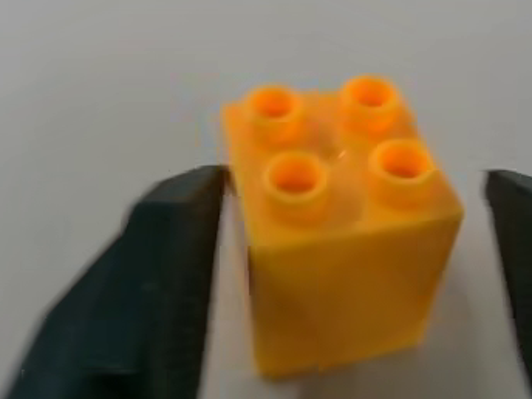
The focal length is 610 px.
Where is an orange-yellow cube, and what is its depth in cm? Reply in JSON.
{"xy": [351, 209], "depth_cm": 8.6}
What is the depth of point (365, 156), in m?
0.099
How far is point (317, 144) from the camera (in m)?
0.102
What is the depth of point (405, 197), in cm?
8.4
